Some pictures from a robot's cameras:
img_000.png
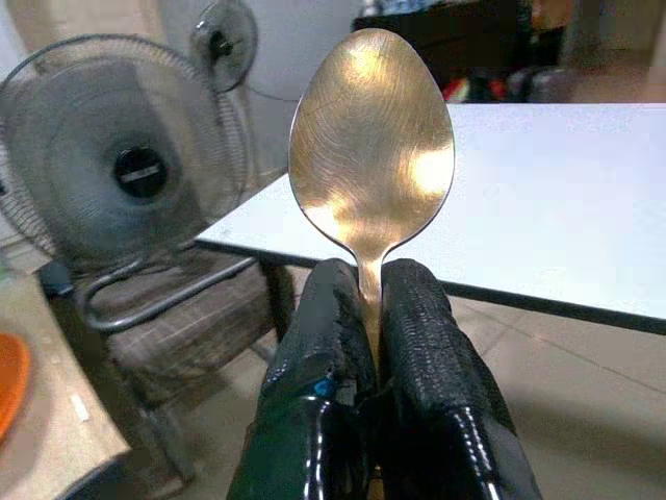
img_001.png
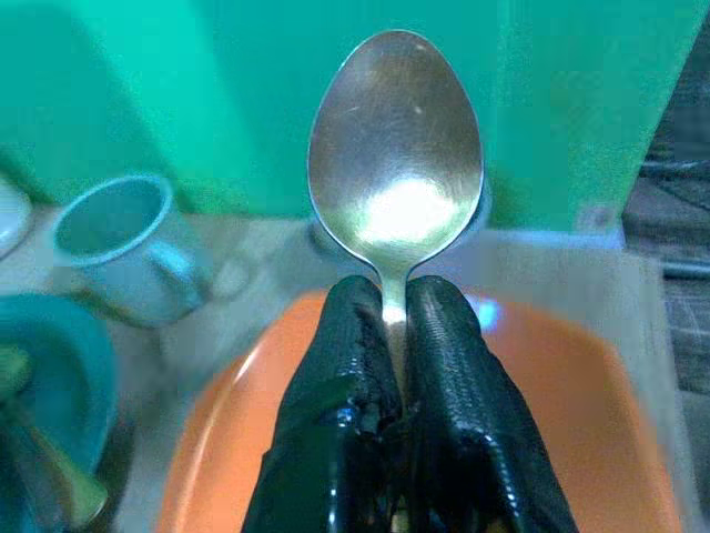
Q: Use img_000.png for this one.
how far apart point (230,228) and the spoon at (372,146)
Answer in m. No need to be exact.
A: My estimate is 0.44 m.
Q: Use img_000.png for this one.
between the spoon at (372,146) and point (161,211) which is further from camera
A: The more distant is point (161,211).
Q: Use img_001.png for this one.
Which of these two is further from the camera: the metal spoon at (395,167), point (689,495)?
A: That's point (689,495).
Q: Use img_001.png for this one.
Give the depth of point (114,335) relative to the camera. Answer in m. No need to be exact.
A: Depth: 0.31 m.
